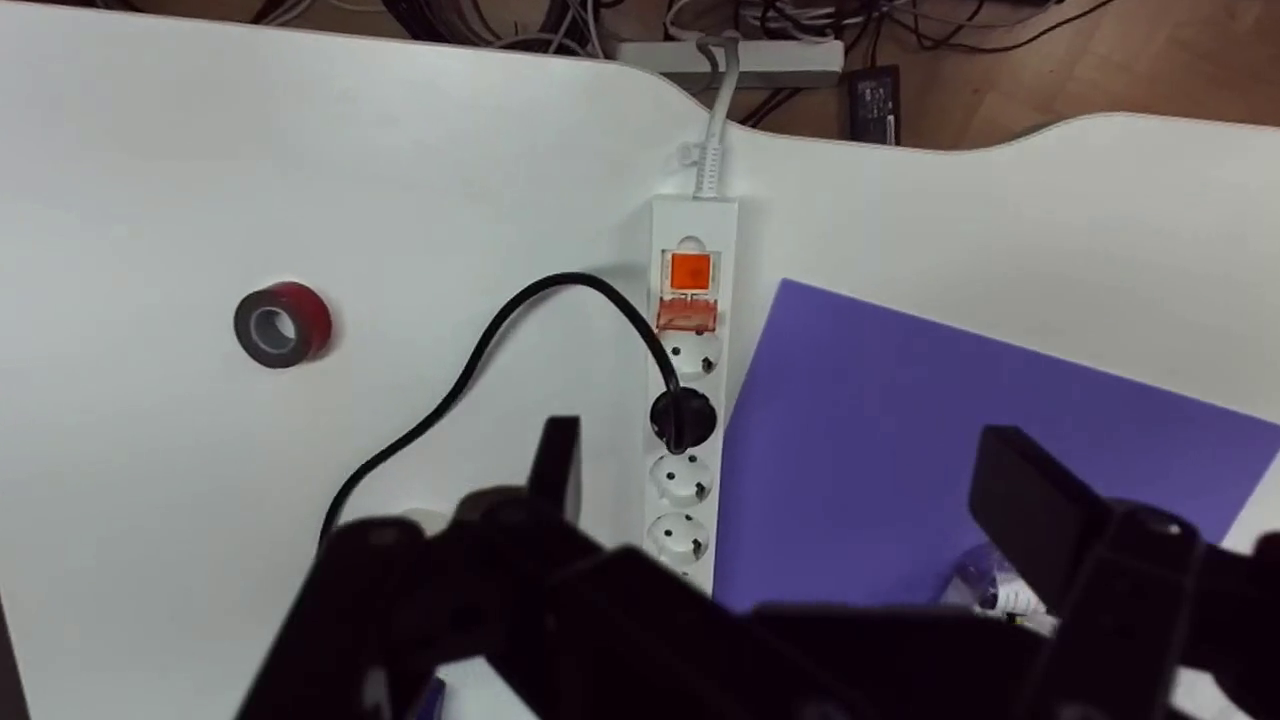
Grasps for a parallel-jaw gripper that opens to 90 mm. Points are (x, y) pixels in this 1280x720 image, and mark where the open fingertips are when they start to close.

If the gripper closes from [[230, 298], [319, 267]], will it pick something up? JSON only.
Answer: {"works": false, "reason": "slips"}

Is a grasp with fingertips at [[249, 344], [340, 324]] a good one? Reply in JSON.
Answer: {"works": true}

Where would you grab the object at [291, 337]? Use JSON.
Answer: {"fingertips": [[257, 271], [321, 368]]}

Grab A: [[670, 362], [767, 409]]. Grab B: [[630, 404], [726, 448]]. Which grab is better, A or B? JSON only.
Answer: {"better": "B", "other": "finger_hits_object"}

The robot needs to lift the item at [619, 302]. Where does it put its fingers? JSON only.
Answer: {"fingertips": [[651, 383], [699, 356]]}

